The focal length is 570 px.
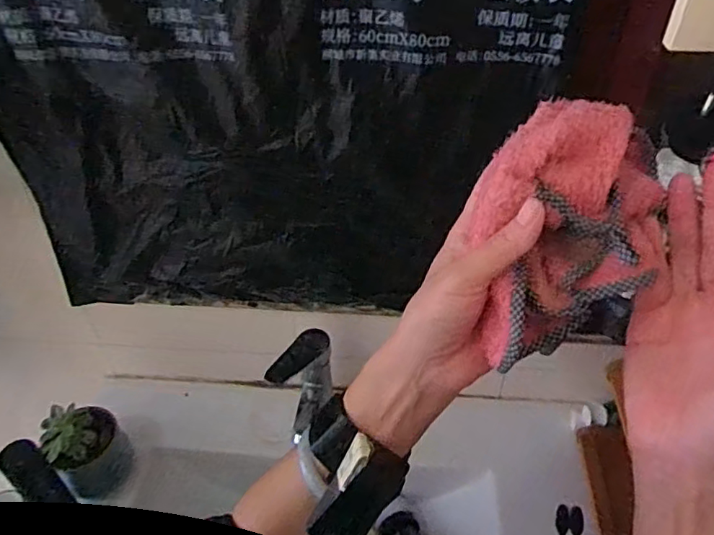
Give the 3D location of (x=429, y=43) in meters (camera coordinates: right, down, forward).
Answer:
(0.064, -0.197, 0.504)

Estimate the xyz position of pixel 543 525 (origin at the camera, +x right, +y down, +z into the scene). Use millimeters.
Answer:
(225, 311, 690)

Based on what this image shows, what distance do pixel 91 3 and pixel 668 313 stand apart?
1.677ft

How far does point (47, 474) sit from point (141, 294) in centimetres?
23.5

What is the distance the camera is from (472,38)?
500mm

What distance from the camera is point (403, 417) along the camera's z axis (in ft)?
1.153

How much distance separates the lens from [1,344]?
0.780 m

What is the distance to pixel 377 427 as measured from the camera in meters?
0.353

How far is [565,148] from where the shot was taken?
311 mm

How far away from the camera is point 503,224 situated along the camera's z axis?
31.5cm

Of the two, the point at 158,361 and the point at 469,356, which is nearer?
the point at 469,356

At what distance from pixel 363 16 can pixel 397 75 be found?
6.1 centimetres

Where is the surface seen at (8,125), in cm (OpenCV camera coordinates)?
(-34.2, -14.0, 56.2)

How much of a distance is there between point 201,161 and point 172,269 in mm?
156

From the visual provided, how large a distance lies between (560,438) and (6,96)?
0.739 meters

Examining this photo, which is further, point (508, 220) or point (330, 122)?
point (330, 122)

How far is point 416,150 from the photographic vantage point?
0.580 m

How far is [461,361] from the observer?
13.30 inches

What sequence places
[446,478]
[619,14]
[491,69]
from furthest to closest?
[446,478]
[491,69]
[619,14]

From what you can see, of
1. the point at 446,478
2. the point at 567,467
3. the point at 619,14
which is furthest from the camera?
the point at 446,478

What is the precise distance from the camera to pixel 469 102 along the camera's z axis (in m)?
0.542

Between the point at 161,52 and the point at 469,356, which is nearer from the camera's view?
the point at 469,356

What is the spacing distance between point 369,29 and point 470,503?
0.599 meters
